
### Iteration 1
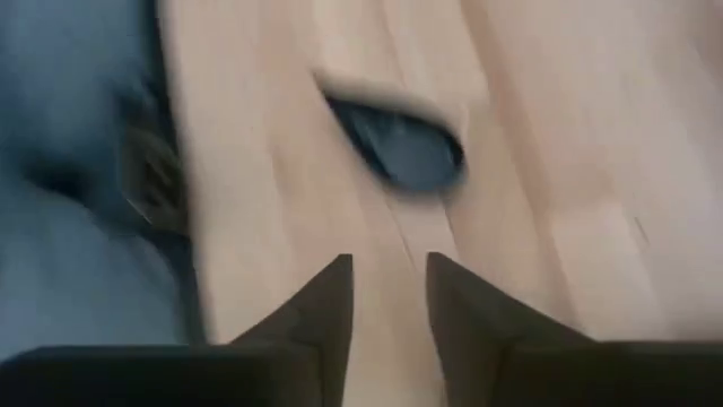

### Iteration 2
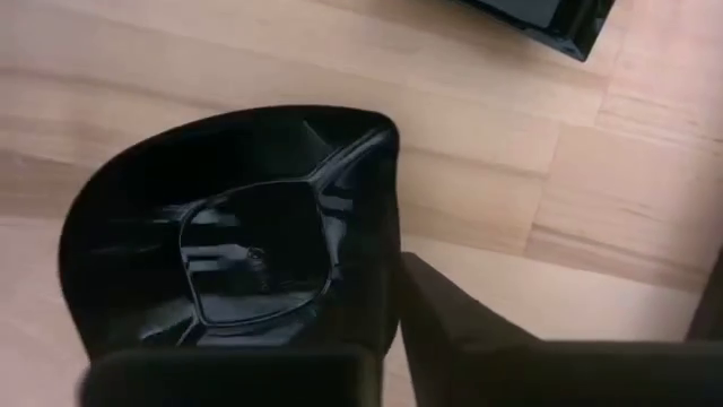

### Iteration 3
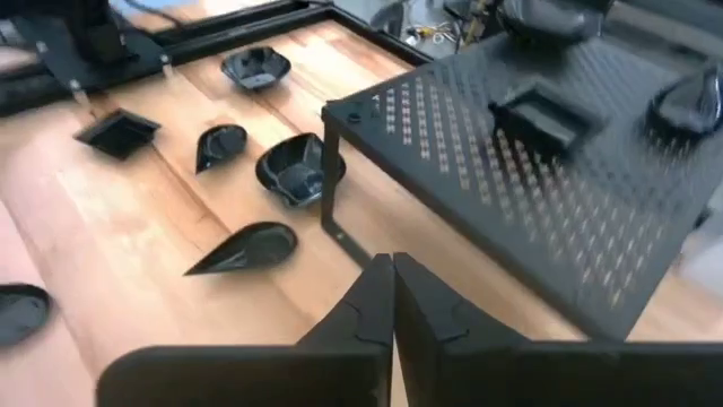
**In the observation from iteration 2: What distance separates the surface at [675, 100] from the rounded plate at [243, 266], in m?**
~0.149 metres

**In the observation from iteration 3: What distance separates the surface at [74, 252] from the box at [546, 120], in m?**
~0.390 metres

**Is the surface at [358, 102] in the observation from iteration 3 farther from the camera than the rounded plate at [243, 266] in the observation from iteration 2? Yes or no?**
yes

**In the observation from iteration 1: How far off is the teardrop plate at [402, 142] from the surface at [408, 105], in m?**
~0.030 metres

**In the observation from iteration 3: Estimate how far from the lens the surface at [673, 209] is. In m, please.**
~0.224 metres

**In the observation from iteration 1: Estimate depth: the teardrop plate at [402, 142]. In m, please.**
~0.208 metres

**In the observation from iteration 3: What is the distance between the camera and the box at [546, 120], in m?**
~0.249 metres

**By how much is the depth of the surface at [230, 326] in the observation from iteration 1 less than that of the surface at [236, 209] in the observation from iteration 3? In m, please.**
0.146 metres

